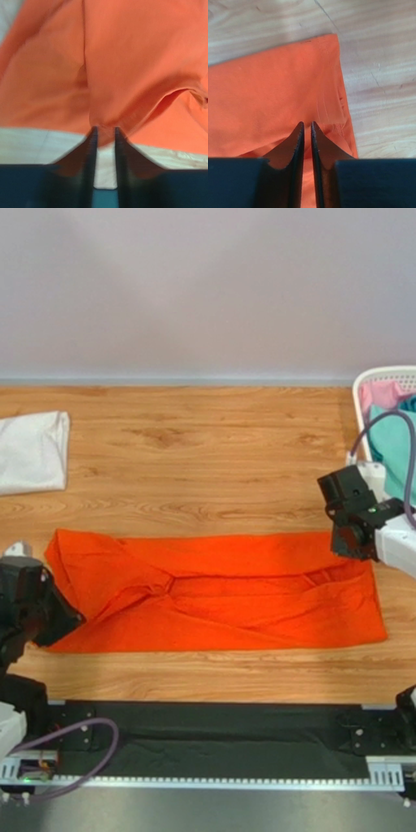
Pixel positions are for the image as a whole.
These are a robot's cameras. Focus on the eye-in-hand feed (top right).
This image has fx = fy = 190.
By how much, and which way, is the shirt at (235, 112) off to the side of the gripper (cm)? 7.5 left
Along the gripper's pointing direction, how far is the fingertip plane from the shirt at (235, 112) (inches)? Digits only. 1.2
